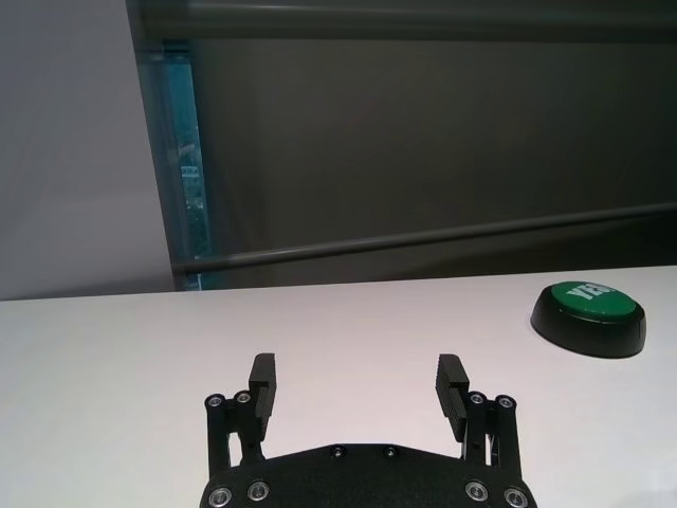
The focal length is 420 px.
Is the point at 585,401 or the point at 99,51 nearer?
the point at 585,401

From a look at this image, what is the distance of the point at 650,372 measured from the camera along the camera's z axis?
1.034 ft

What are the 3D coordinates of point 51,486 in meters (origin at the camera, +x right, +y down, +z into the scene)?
(-0.163, 0.134, 0.236)

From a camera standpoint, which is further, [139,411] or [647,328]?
[647,328]

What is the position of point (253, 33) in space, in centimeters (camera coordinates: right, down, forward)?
(-11.6, -31.1, 58.3)

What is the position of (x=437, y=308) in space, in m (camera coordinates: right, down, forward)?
(0.105, 0.057, 0.427)

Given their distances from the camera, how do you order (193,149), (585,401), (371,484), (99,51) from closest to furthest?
(371,484) → (585,401) → (99,51) → (193,149)

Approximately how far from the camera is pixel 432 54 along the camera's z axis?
2.697 feet

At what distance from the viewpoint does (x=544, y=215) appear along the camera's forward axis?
1.007 m

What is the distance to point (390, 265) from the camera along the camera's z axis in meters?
0.958

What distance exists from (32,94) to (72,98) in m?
0.039

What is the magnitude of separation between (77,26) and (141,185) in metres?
0.178

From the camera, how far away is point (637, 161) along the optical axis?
1.012 meters

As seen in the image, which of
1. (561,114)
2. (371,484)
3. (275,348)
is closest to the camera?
(371,484)

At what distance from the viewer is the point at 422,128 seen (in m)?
0.870

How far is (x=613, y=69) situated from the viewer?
0.913 meters

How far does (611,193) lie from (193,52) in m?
1.013

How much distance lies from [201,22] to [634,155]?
1019 mm

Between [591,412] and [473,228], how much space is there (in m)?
0.558

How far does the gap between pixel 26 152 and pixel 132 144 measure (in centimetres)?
11.3

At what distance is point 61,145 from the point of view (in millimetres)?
474

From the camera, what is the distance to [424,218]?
0.944 meters
